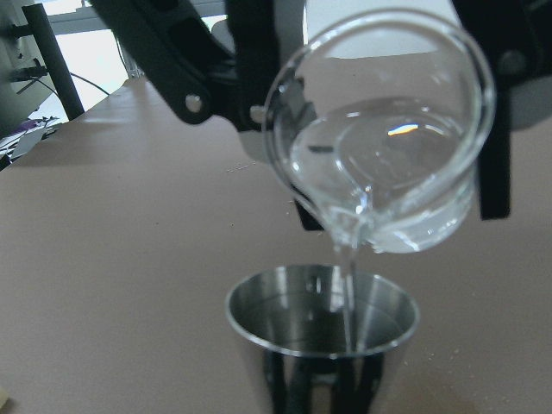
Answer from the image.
Find a steel cup. Give the pixel, then the depth in mm. -> [323, 331], 118mm
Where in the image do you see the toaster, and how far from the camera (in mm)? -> not in frame
What distance is the spot at pixel [267, 168] from the camera at? -> around 580mm
